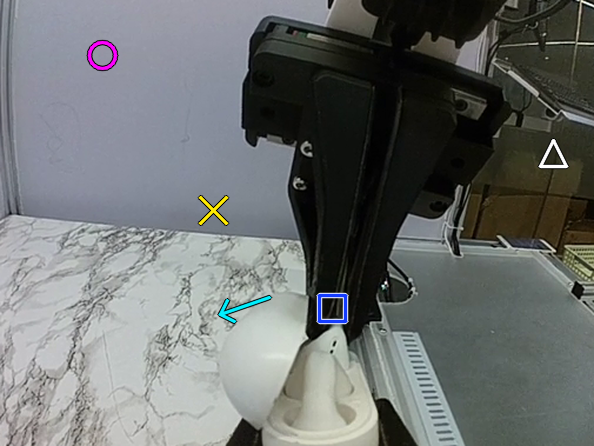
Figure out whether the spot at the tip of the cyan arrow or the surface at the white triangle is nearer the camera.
the spot at the tip of the cyan arrow

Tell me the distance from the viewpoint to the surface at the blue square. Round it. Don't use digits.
eleven centimetres

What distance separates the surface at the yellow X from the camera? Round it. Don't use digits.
eighty-one centimetres

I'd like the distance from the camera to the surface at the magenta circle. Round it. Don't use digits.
sixty-nine centimetres

